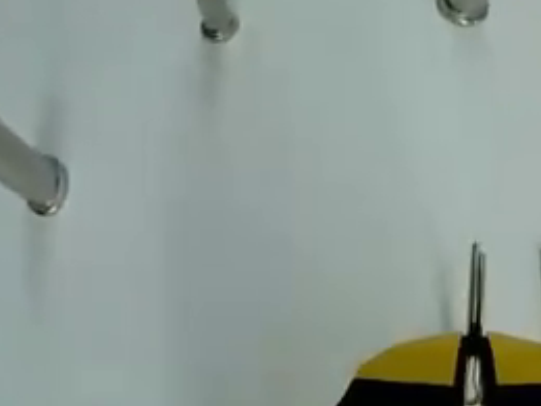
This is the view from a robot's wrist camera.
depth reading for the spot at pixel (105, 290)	7 inches
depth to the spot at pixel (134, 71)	8 inches
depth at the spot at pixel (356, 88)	7 inches
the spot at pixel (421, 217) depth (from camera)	6 inches
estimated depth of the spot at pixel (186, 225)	7 inches
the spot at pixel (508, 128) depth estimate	7 inches
